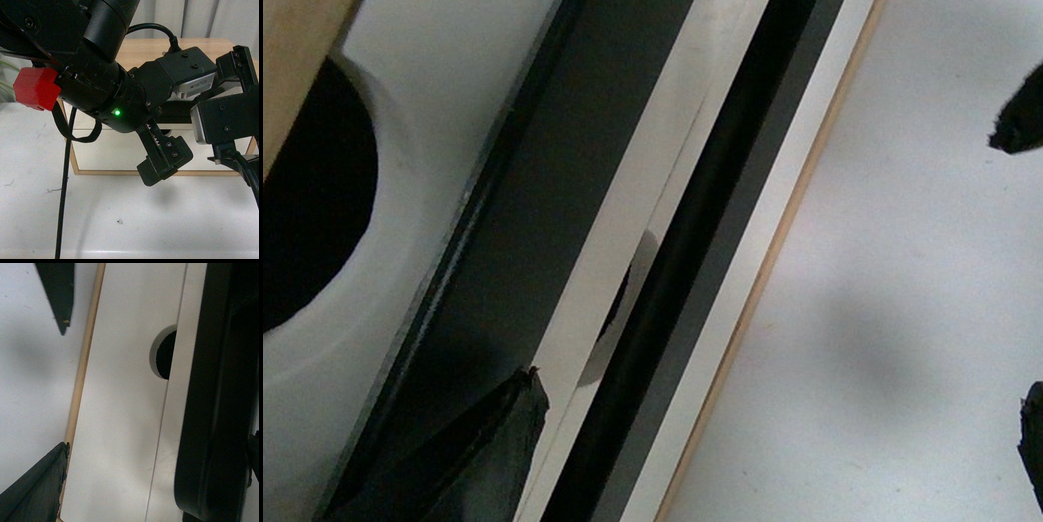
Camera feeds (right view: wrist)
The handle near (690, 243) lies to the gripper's left.
